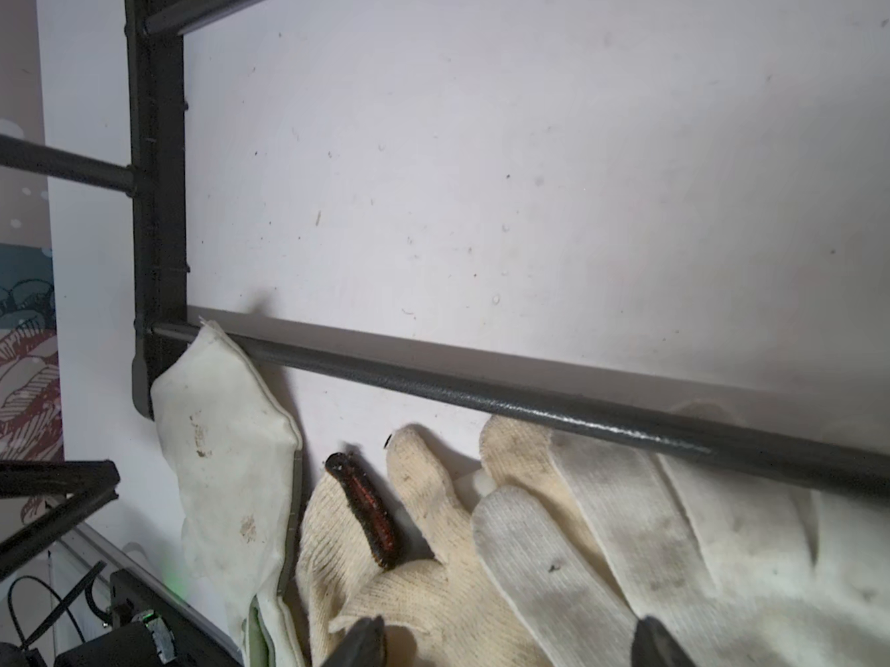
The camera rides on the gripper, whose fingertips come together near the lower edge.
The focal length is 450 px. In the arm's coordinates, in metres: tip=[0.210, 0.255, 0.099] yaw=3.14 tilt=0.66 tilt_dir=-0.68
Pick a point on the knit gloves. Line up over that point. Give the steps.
Knit gloves: pixel (554, 595)
Where the gripper would land: (611, 527)
Gap right in the picture ≈ -0.018 m
Gap up in the picture ≈ -0.023 m
Picture right, in the arm's axes = (cos(yaw), sin(yaw)) = (cos(3.14), sin(3.14)) = (-1.000, 0.002)
Picture up, in the arm's axes = (-sin(yaw), cos(yaw)) = (-0.002, -1.000)
Move = gap right × picture right + gap up × picture up = -0.018 × (-1.000, 0.002) + (-0.023) × (-0.002, -1.000) = (0.018, 0.023) m
New position = tip + move = (0.210, 0.255) + (0.018, 0.023) = (0.228, 0.278) m
Distance to move = √(0.018² + 0.023²) = 0.029 m
Already lined up (within 0.02 m)? 0.029 ≥ 0.02, so no
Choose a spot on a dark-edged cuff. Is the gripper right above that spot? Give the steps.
Dark-edged cuff: pixel (365, 505)
Where the gripper would land: (611, 527)
Gap right in the picture ≈ -0.133 m
Gap up in the picture ≈ -0.018 m, after correcting for the viewing angle (in raw pixels, the point is above the landing spot)
Picture right, in the arm's axes = (cos(yaw), sin(yaw)) = (cos(3.14), sin(3.14)) = (-1.000, 0.002)
Picture up, in the arm's axes = (-sin(yaw), cos(yaw)) = (-0.002, -1.000)
Move = gap right × picture right + gap up × picture up = -0.133 × (-1.000, 0.002) + (-0.018) × (-0.002, -1.000) = (0.133, 0.018) m
New position = tip + move = (0.210, 0.255) + (0.133, 0.018) = (0.343, 0.273) m
Distance to move = √(0.133² + 0.018²) = 0.134 m
Lined up (within 0.02 m)? 0.134 ≥ 0.02, so no
